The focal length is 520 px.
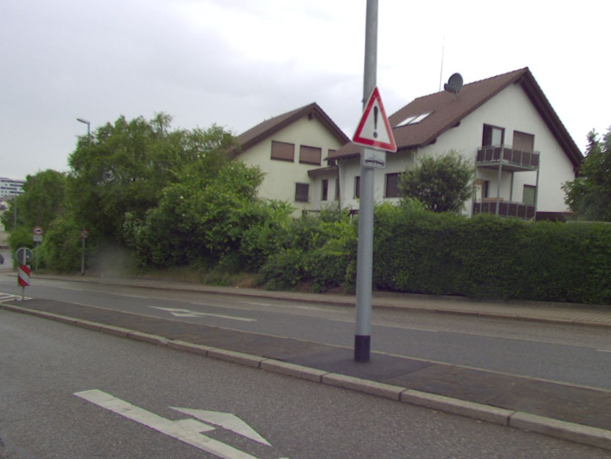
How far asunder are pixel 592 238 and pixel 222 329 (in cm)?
956

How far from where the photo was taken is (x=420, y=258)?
16224 millimetres

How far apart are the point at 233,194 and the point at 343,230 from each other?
7382 mm

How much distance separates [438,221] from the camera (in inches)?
632

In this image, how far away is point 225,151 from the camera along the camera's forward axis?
97.9ft

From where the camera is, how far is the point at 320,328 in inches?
414

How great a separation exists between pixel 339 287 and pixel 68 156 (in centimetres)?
2356

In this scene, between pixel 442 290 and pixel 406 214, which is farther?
pixel 406 214

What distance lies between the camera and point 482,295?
48.4ft

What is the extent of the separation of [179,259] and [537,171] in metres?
20.3

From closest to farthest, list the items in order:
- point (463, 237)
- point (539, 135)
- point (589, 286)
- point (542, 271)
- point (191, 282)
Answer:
point (589, 286), point (542, 271), point (463, 237), point (191, 282), point (539, 135)

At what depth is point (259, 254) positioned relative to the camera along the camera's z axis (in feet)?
75.6

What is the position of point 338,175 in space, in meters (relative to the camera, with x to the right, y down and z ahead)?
(2.18, -3.41, 33.86)

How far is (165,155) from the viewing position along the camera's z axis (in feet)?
92.8

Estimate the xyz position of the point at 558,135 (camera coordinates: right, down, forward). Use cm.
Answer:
(1579, -569, 3115)

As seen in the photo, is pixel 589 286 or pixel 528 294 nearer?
pixel 589 286

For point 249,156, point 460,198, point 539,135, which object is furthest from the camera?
point 249,156

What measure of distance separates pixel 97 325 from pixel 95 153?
83.3ft

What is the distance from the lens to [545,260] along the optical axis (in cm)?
1335

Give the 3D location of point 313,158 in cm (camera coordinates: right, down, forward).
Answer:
(68, -547, 4148)

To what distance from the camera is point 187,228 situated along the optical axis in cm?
2582

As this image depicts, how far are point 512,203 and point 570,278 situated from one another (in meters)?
15.1

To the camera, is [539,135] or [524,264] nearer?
[524,264]
